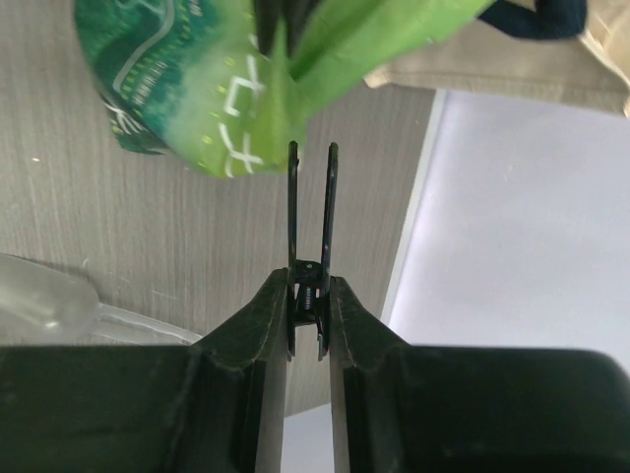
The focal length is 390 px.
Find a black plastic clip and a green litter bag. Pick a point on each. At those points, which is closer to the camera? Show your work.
Black plastic clip: at (309, 276), depth ~ 13.6 cm
Green litter bag: at (189, 89), depth ~ 20.0 cm
Comparison: 13.6 < 20.0
Closer to the camera: black plastic clip
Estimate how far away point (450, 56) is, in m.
0.326
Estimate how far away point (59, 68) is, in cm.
28.3
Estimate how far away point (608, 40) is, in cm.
21.3
